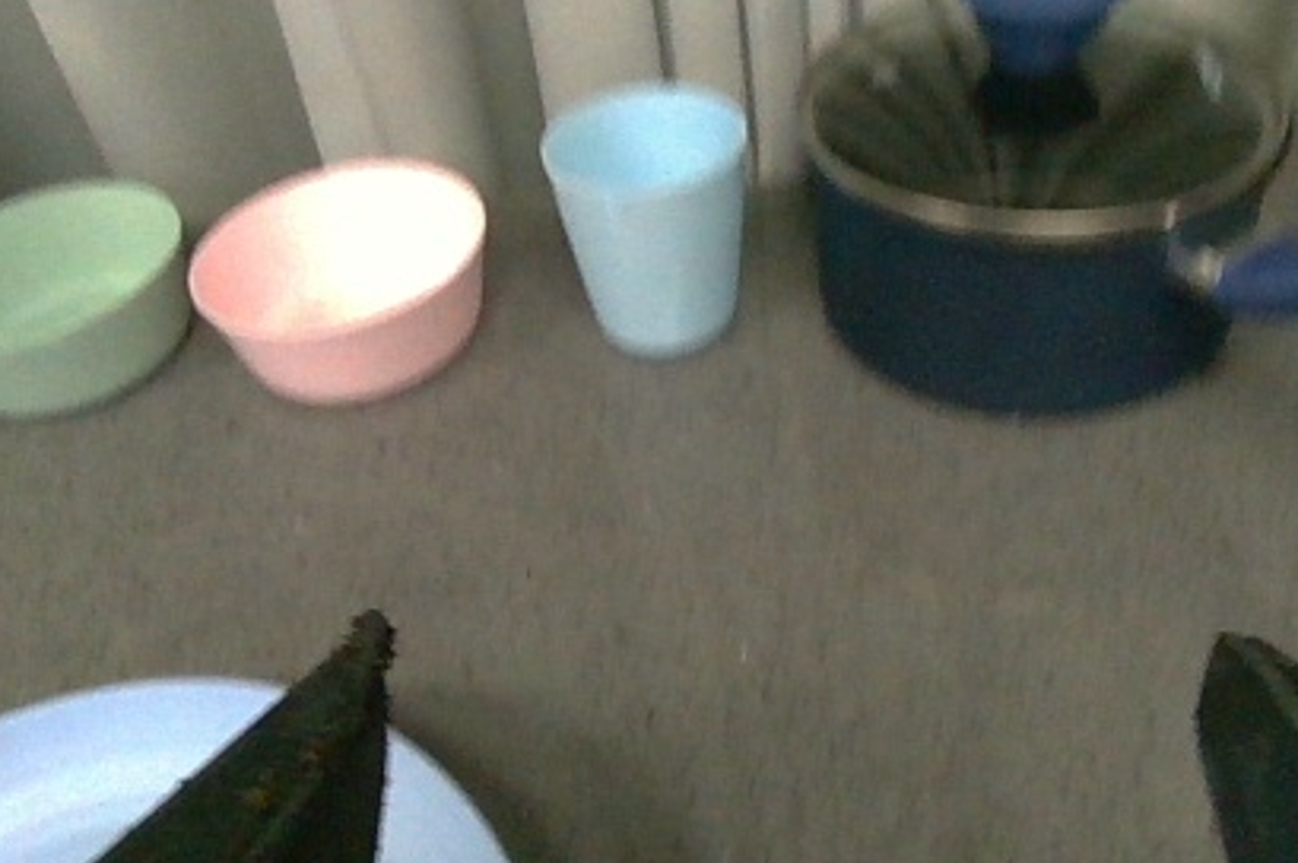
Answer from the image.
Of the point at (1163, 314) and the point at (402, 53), the point at (402, 53) is higher.
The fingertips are 8.7 inches off the work surface.
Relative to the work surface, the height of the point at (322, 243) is 1.0 inches.
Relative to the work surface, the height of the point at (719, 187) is 2.8 inches.
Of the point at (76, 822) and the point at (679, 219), the point at (679, 219) is higher.
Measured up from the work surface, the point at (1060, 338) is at 1.6 inches.
